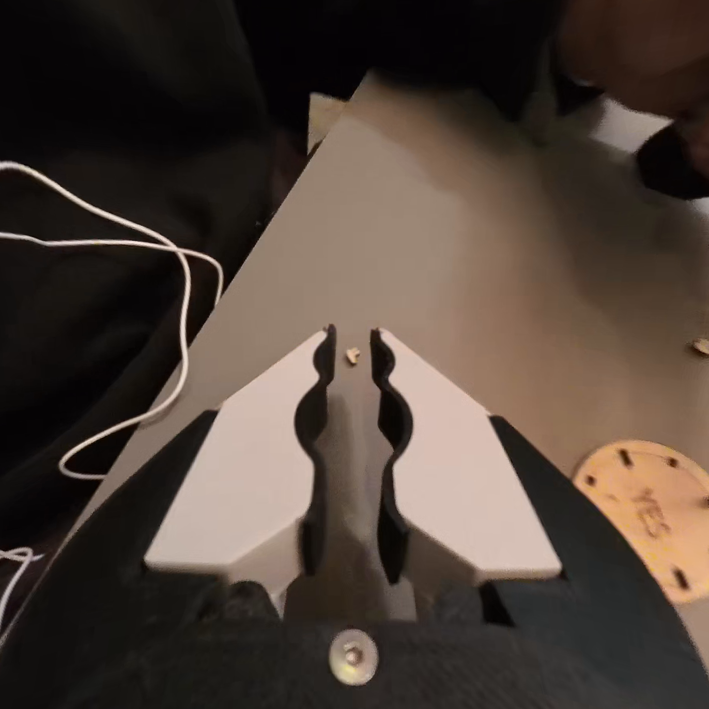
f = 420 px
Seen from the camera, point 174,43 lies at a depth of 0.184 meters.
Relative to the camera, point 617,600 sits at a depth of 0.058 meters.
Looking at point 280,175 and point 202,265, what sits nearer the lens is point 202,265.
The distance between the camera and point 627,274 comes out to 0.186 meters.
Looking through the camera, point 176,443 is about 0.086 meters away.
In the real scene, point 280,175 and point 176,443 are separated by 0.197 meters, point to point.
The estimated depth of point 430,491 from the camera is 0.075 meters.
